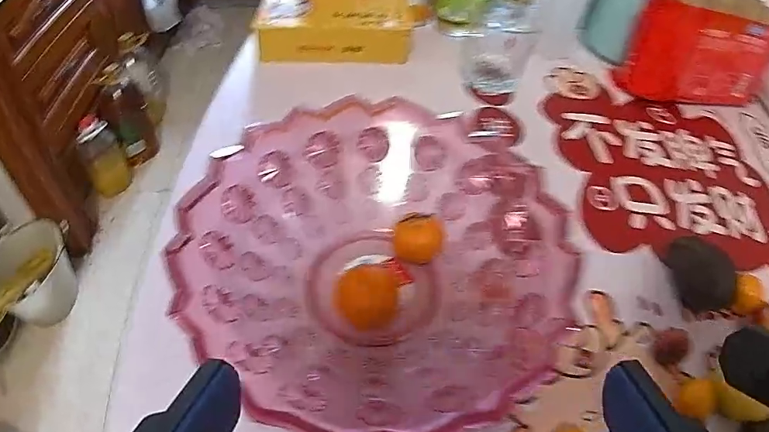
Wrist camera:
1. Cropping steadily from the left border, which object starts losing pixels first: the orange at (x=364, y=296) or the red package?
the orange
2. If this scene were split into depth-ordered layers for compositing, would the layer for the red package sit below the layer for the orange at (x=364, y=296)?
yes
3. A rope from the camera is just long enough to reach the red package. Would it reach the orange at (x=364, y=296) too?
yes
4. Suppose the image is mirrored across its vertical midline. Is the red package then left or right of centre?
left
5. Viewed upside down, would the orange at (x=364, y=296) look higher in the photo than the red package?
yes
